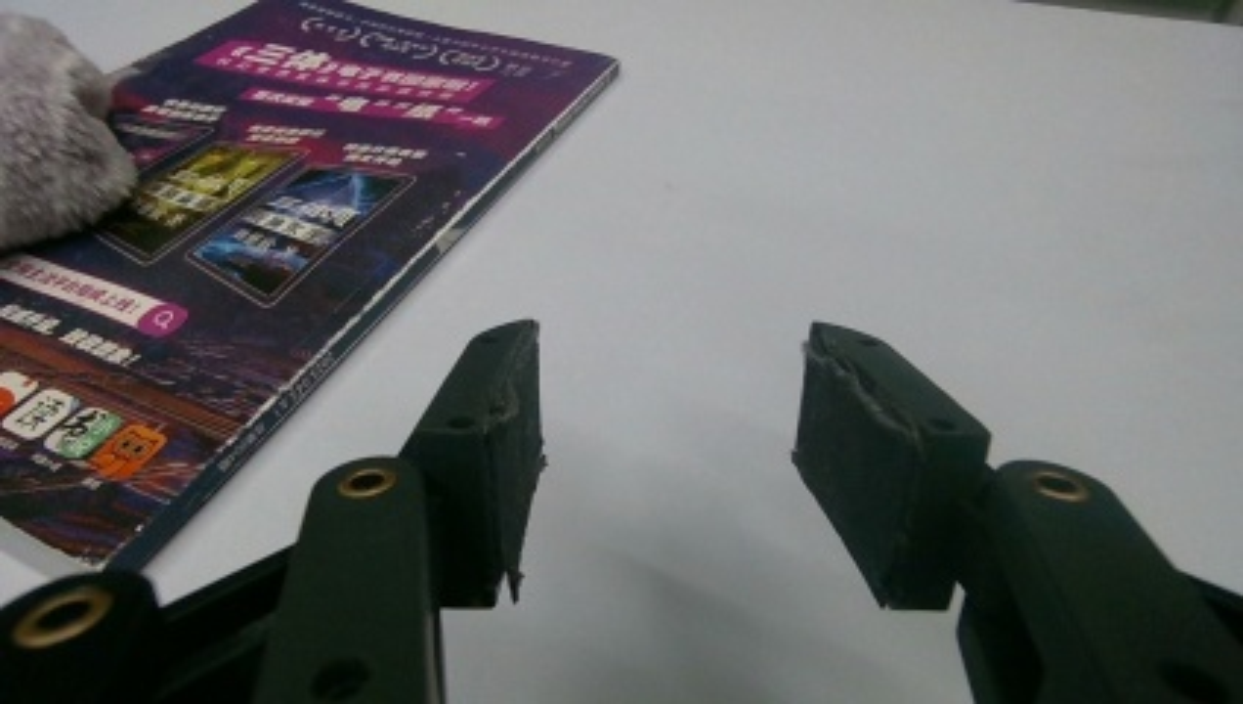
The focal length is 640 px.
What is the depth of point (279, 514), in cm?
14.1
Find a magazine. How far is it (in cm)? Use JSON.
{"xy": [321, 177], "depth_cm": 22.0}
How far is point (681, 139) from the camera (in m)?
0.250
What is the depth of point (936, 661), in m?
0.119
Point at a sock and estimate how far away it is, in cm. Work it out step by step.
Pixel: (51, 133)
Endpoints: (68, 42), (68, 230)
Size in the image = 230 - 42 = 188 px
True size ~ 5.9 cm
Depth = focal length * true size / size in the image = 640 * 5.9 / 188 = 20.1 cm
